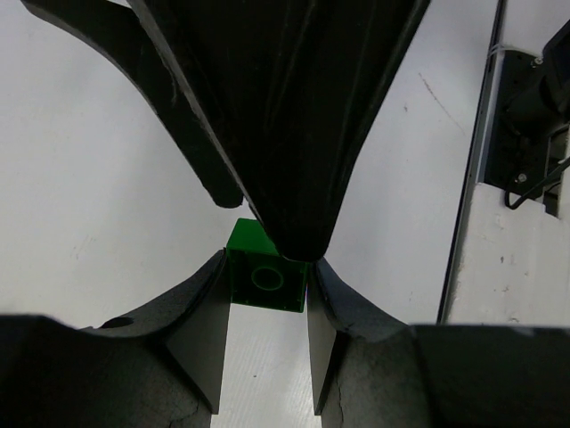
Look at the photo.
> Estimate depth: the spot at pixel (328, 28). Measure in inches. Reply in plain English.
Relative to the camera, the spot at pixel (328, 28) sits at a depth of 2.9 inches.
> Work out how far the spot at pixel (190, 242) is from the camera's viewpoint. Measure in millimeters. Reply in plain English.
From the viewpoint of this photo, the spot at pixel (190, 242) is 373 millimeters away.
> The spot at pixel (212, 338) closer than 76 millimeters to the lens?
No
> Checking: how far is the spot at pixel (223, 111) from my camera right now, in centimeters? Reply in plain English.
The spot at pixel (223, 111) appears at a camera distance of 7.4 centimeters.
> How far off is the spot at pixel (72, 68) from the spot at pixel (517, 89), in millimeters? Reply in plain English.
The direct distance between the spot at pixel (517, 89) and the spot at pixel (72, 68) works out to 552 millimeters.
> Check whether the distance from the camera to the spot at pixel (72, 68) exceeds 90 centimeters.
No
